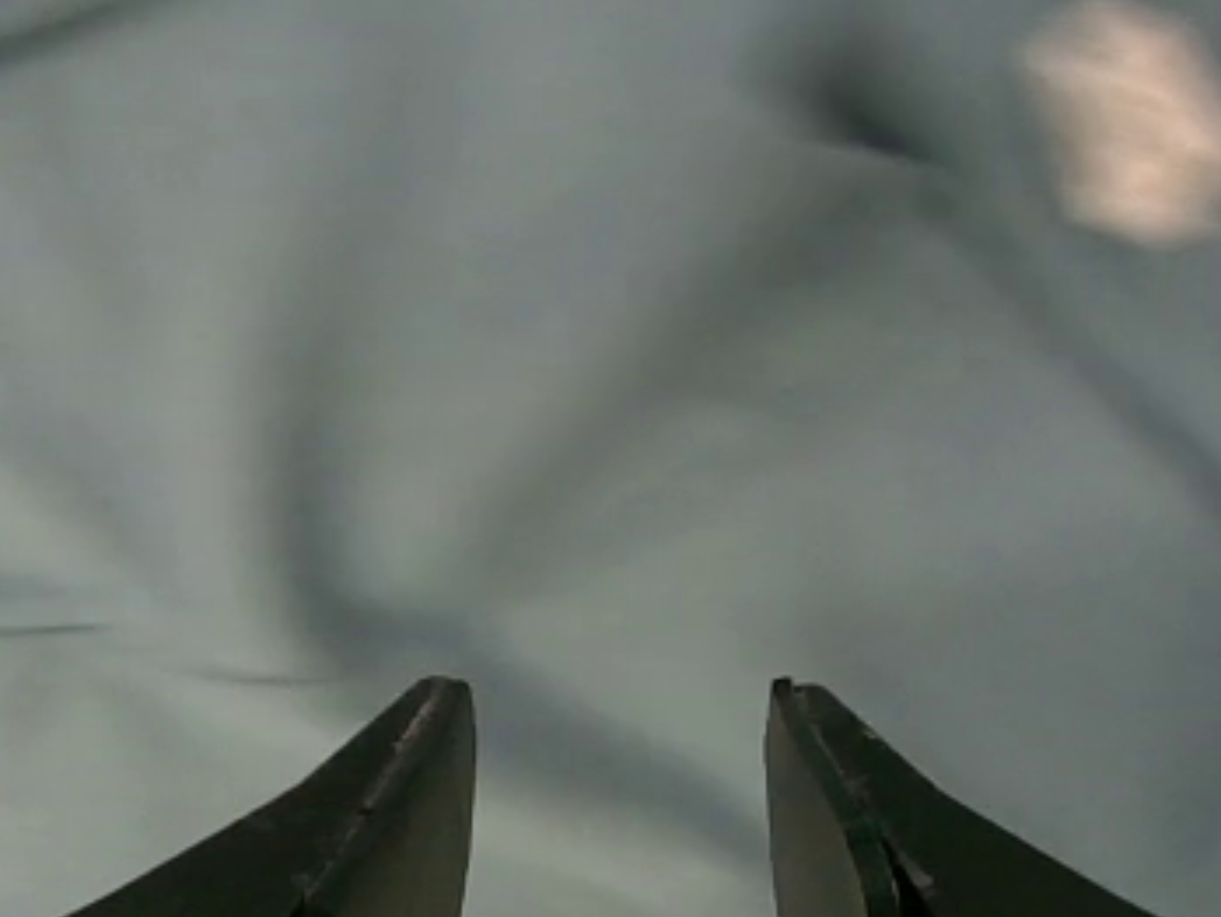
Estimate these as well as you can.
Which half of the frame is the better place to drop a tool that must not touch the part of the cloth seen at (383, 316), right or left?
Right

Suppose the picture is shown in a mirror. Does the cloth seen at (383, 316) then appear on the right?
Yes

